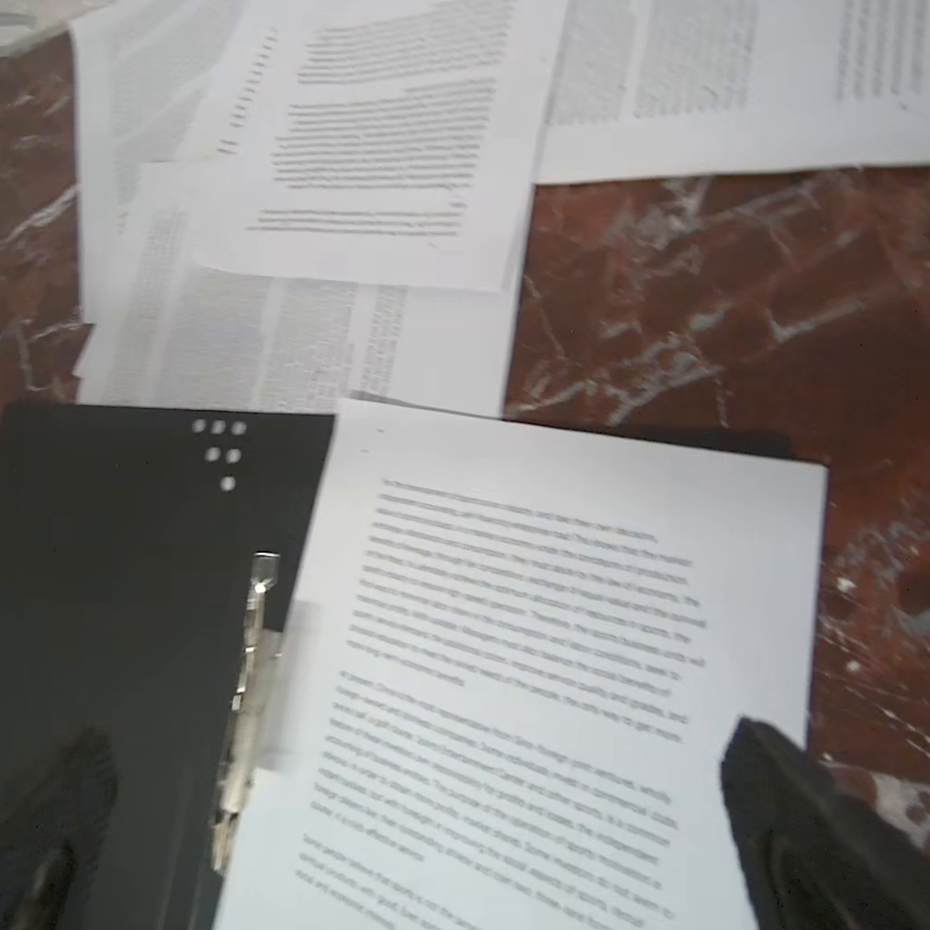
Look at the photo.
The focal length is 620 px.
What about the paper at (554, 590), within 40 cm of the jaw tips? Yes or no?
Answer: Yes
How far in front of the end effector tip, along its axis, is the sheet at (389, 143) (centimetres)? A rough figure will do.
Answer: 32 cm
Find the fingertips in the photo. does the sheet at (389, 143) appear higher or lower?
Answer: Higher
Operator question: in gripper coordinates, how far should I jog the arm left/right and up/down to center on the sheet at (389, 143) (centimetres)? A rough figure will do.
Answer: Left 1 cm, up 5 cm
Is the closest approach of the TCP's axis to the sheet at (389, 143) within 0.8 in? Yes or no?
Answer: No
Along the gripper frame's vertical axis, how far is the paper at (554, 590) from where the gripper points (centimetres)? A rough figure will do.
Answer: Down 9 cm
